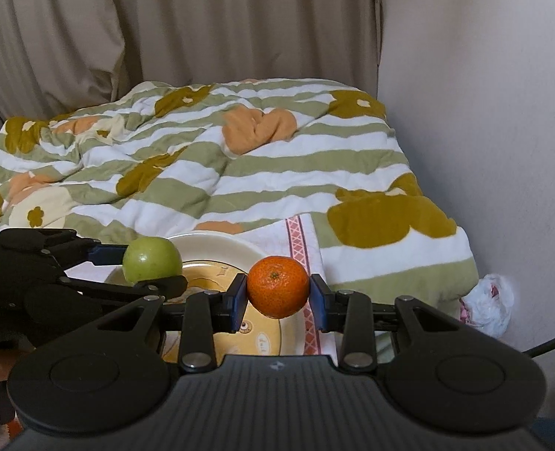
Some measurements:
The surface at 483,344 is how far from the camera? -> 0.052 meters.
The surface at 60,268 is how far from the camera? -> 0.139 meters.
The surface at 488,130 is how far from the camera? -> 0.487 meters.
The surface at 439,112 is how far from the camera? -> 0.677 meters.
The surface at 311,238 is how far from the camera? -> 0.307 meters.
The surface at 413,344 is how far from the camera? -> 0.060 meters.
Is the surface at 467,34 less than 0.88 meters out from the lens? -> Yes.
